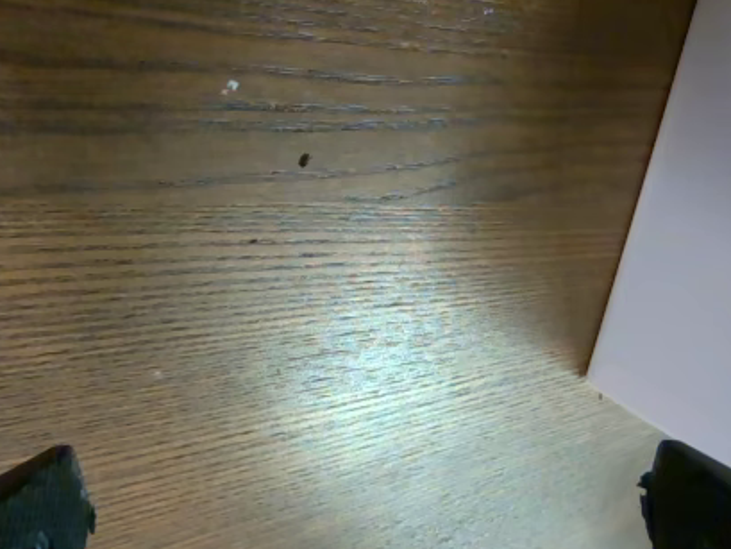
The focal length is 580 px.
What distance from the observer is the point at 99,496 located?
4.98 inches

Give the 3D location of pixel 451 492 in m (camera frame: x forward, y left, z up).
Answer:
(0.198, -0.029, -0.074)

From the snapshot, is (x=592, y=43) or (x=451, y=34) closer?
(x=451, y=34)

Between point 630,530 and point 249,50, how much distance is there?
0.306 m

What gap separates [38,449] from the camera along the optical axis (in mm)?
116

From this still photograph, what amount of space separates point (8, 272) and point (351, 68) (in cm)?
7.5

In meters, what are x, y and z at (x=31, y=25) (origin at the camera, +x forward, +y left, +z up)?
(0.089, 0.052, 0.038)

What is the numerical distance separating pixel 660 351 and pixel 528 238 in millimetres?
62

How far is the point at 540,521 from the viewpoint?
242 millimetres

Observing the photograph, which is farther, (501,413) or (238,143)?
(501,413)

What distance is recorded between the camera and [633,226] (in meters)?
0.191

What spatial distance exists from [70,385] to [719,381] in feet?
0.569

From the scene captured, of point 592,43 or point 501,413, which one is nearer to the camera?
point 592,43

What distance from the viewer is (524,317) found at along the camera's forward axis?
18.3 cm

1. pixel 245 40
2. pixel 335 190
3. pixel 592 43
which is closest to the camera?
pixel 245 40

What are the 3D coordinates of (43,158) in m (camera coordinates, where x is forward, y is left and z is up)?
(0.097, 0.054, 0.019)

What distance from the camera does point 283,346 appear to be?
137mm

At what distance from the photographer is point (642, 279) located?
0.622ft

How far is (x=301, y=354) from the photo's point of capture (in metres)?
0.141

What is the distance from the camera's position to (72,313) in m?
0.109

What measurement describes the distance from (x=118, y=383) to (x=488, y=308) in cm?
10.2

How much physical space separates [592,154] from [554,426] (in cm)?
10.5

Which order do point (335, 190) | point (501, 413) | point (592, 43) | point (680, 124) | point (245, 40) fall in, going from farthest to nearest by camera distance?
point (501, 413), point (680, 124), point (592, 43), point (335, 190), point (245, 40)
